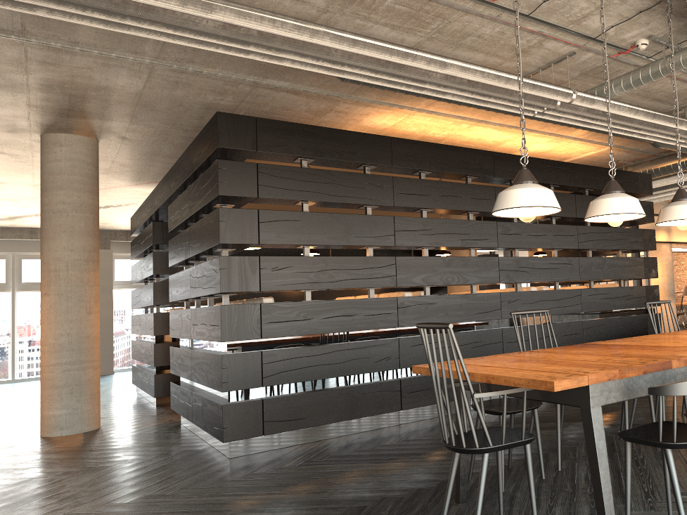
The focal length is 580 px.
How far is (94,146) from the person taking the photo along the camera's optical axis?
7476 mm

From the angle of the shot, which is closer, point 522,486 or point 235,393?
point 522,486

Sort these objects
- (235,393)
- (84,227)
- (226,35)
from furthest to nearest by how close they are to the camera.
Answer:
(84,227)
(235,393)
(226,35)

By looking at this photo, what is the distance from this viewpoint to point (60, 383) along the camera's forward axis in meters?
7.07

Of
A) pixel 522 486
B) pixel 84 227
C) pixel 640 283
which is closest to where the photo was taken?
pixel 522 486

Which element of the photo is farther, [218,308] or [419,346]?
[419,346]

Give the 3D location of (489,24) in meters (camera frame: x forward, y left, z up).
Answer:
(4.12, -1.01, 1.68)

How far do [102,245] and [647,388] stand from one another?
14.0m

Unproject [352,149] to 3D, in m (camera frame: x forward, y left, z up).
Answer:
(5.62, -0.09, 0.99)

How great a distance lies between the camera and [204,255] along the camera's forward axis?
6.08 metres

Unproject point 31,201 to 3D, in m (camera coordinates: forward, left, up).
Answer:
(11.36, 4.72, 0.88)

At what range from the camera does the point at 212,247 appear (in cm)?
541

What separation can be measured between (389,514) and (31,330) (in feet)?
42.9

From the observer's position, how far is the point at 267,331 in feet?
17.0

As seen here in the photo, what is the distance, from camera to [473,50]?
4567 mm

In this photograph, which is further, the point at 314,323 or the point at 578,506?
the point at 314,323

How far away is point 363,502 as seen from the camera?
350cm

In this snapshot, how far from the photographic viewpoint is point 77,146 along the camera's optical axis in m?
7.33

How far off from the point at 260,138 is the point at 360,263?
4.40 ft

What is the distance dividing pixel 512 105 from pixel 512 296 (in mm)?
2288

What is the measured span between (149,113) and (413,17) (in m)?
3.29

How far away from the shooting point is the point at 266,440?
517 centimetres

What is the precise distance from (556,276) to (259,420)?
3.46 meters
